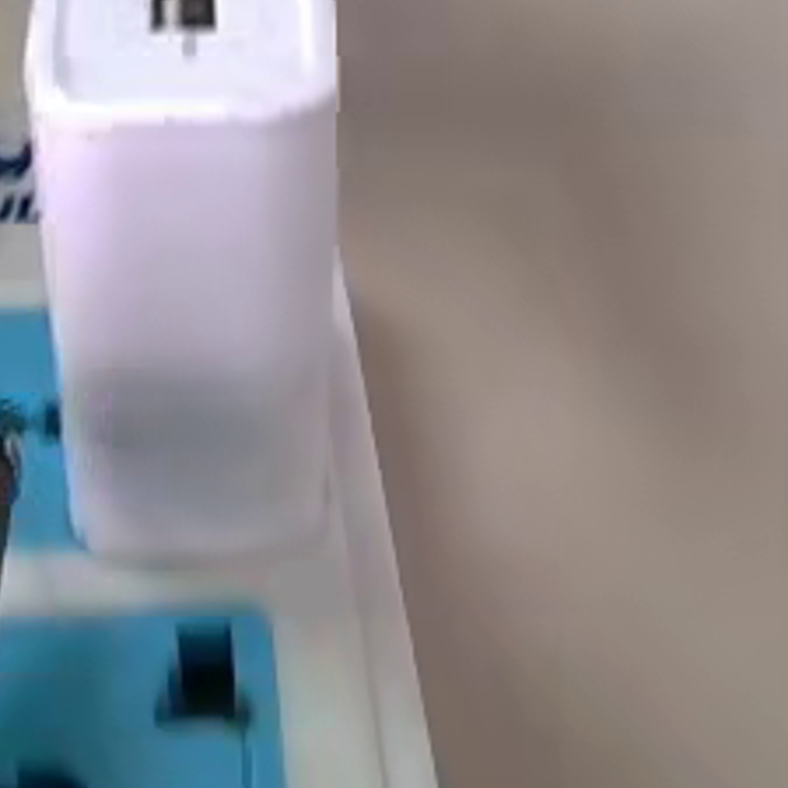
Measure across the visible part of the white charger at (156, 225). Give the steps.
Real size ≈ 2.5 cm
Endpoints: (43, 225), (334, 225)
Apparent size = 334 - 43 = 291 px
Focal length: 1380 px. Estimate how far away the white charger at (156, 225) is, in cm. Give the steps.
Depth = focal length · real size / apparent size = 1380 · 2.5 / 291 = 11.9 cm
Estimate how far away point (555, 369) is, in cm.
19.7
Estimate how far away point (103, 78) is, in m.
0.113
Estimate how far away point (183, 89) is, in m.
0.112
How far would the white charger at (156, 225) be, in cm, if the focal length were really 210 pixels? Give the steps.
Depth = focal length · real size / apparent size = 210 · 2.5 / 291 = 1.8 cm
